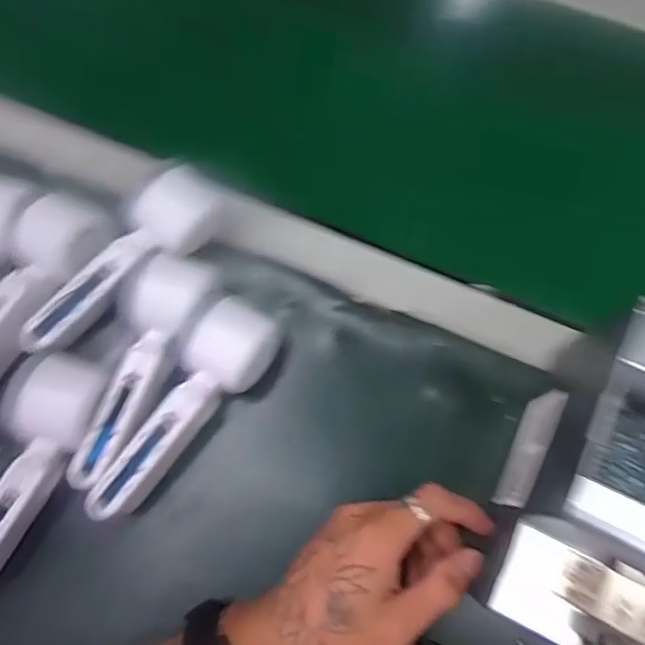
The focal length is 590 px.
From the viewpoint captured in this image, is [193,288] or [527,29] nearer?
[193,288]

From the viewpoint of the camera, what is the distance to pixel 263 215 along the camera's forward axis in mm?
472

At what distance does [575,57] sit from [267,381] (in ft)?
1.436

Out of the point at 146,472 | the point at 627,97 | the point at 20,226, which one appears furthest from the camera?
the point at 627,97

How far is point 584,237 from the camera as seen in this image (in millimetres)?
611

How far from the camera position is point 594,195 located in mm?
601

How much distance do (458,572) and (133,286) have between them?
0.920 feet

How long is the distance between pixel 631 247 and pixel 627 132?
4.49 inches

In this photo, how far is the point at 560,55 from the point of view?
22.48 inches

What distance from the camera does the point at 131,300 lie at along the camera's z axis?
1.350ft

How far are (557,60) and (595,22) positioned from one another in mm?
45

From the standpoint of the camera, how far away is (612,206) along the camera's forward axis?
1.954 ft

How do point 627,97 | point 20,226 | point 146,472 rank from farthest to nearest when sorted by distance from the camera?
point 627,97
point 20,226
point 146,472

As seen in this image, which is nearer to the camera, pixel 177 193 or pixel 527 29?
pixel 177 193

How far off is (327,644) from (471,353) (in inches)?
8.74

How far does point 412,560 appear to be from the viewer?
15.36 inches

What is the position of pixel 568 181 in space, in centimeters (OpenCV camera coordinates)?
(25.6, -14.7, 60.6)

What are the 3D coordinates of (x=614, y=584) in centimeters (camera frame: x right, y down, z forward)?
(15.2, 13.7, 30.7)

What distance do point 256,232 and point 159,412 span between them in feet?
0.521

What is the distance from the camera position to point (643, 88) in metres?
0.558

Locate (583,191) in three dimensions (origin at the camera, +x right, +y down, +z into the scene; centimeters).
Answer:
(27.1, -13.6, 60.3)

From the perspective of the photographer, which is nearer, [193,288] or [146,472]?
[146,472]

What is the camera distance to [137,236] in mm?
431
